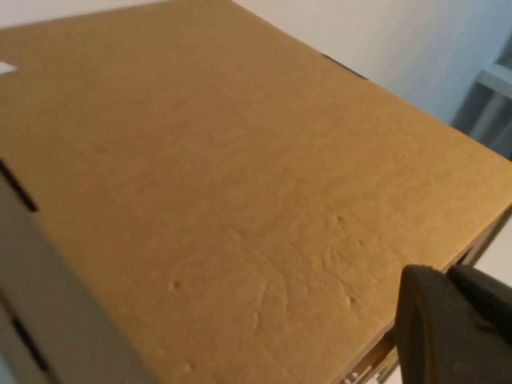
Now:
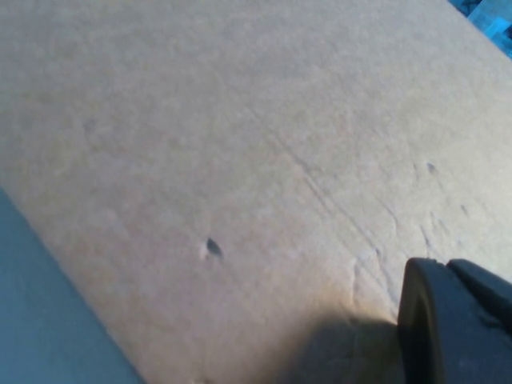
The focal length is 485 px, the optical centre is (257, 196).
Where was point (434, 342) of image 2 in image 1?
on the gripper
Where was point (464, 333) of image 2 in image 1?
on the gripper
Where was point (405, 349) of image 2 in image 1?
on the gripper
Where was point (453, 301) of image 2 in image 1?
on the gripper
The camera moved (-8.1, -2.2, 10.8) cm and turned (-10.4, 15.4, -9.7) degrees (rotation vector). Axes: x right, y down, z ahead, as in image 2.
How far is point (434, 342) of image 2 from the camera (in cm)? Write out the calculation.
In image 1: it moves with the camera, so can't triangulate
Depth: about 8.0 cm
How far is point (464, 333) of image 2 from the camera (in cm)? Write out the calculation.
In image 1: it moves with the camera, so can't triangulate
Depth: about 8.2 cm
